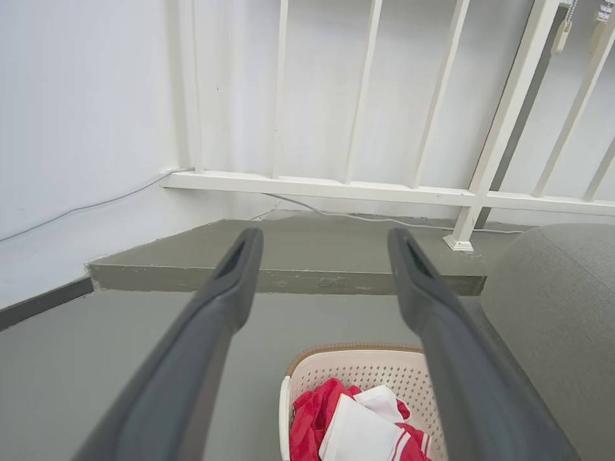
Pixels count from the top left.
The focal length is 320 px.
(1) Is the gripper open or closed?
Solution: It is open.
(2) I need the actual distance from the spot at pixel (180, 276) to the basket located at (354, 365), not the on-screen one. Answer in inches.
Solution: It comes to 18.5 in.
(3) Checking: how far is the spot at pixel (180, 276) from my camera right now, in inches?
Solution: Around 30.4 in.
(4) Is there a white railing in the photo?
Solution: Yes, there is.
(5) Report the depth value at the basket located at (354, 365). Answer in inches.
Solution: It's 21.1 in away.
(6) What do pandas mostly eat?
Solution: Pandas mostly eat bamboo.
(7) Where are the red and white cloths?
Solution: The red and white cloths are in the basket.
